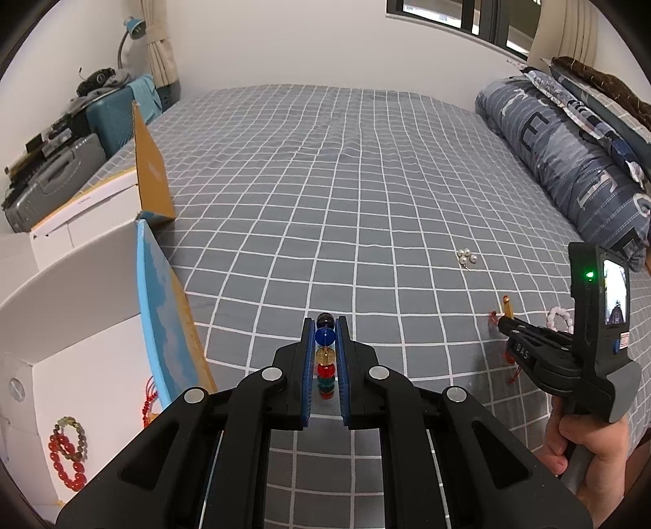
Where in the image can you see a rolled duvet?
(570, 162)

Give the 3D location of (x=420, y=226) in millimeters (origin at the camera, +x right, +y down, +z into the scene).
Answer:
(151, -63, 369)

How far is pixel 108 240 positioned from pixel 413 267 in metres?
0.341

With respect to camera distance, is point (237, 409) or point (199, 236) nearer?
point (237, 409)

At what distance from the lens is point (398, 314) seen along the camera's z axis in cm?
25.9

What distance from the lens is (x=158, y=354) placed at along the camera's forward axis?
10.9cm

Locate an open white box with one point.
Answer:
(81,325)

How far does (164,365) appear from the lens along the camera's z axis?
0.110 meters

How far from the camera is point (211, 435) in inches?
2.38

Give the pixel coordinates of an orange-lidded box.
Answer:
(152, 179)

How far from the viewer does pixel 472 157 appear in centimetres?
61.0

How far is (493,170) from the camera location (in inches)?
22.43

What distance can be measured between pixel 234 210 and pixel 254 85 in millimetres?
887

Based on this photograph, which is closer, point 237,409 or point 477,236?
point 237,409

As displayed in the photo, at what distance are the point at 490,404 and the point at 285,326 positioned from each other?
0.766 feet

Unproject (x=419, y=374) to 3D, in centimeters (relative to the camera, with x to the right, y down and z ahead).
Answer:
(9.3, 10.4, 21.4)

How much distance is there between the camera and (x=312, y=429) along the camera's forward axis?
0.600ft

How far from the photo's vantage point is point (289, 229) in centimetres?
34.7

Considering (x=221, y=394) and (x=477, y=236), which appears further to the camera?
(x=477, y=236)

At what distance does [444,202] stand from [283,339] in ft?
1.273
